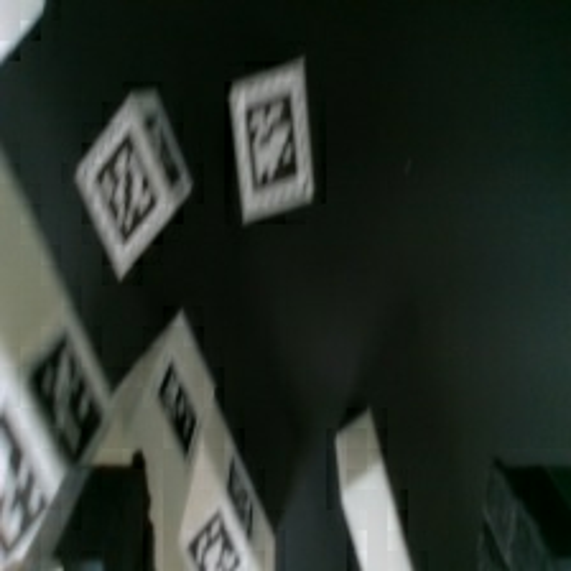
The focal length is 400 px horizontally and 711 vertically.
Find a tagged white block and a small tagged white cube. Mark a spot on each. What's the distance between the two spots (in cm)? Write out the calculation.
Tagged white block: at (373, 523), depth ≈ 19.6 cm
Small tagged white cube: at (271, 126), depth ≈ 16.8 cm
Gap in the image plane ≈ 11.4 cm
Depth gap = 19.6 - 16.8 = 2.8 cm
Distance = √(gap in the image plane² + depth gap²) = √(11.4² + 2.8²) = 11.7 cm
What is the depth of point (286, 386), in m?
0.219
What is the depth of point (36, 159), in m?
0.200
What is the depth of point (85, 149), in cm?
19.9
